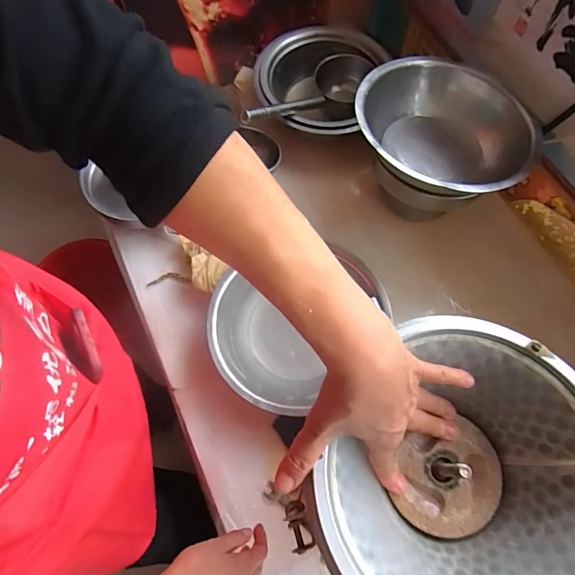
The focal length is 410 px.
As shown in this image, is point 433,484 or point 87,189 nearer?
point 433,484

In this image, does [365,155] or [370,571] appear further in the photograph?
[365,155]

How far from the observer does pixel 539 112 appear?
0.772 m

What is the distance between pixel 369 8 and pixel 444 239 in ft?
1.984

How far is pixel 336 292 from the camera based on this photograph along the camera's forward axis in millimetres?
246

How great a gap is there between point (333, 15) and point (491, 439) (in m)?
1.012

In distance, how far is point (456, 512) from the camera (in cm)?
34.6

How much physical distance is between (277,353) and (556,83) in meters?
0.714

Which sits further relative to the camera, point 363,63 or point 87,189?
point 363,63

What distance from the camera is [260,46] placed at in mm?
995

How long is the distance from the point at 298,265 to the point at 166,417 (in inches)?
39.64

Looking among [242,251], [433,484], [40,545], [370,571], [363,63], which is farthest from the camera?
[363,63]

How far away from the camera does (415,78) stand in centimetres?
76.6

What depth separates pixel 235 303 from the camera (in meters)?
0.753

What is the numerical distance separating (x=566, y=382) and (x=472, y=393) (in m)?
0.078

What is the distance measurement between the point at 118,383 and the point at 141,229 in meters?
0.366

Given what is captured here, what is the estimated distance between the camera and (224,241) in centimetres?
23.3

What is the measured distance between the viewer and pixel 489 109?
734mm

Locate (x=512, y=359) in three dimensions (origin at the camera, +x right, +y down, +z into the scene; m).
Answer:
(0.189, 0.060, 0.335)

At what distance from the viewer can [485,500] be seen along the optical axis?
0.350 m

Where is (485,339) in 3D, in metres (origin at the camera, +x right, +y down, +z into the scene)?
(0.166, 0.043, 0.335)

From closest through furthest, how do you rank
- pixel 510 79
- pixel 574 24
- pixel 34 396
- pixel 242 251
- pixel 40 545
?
pixel 242 251, pixel 34 396, pixel 40 545, pixel 574 24, pixel 510 79

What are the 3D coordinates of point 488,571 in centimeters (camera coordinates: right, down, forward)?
(15.5, 21.9, 30.9)
